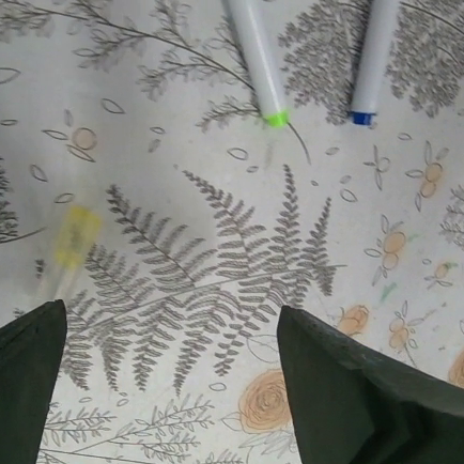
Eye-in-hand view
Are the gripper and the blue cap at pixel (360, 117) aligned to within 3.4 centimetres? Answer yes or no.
no
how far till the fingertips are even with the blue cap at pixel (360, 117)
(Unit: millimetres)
80 millimetres ahead.
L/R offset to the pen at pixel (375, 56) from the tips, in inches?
Should be 3.1 inches to the right.
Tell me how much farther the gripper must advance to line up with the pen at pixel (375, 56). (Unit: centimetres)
Roughly 8.8 centimetres ahead of the tips.
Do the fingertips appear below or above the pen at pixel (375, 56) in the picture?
In the picture, the fingertips are below the pen at pixel (375, 56).
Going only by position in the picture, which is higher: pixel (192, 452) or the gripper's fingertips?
In the picture, the gripper's fingertips appear higher than pixel (192, 452).
